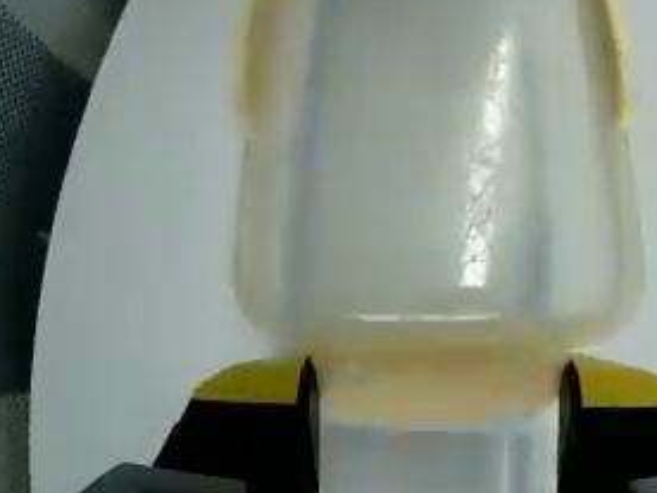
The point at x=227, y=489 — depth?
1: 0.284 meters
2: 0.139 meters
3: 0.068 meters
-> 3
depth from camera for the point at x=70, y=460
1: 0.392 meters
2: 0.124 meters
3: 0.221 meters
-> 3
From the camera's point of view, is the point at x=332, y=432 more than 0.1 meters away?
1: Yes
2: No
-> 1
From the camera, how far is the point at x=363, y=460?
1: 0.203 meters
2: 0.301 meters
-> 1
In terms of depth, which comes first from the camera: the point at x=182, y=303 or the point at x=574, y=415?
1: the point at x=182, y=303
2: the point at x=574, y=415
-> 2
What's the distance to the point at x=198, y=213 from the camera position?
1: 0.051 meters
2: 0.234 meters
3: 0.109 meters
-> 2
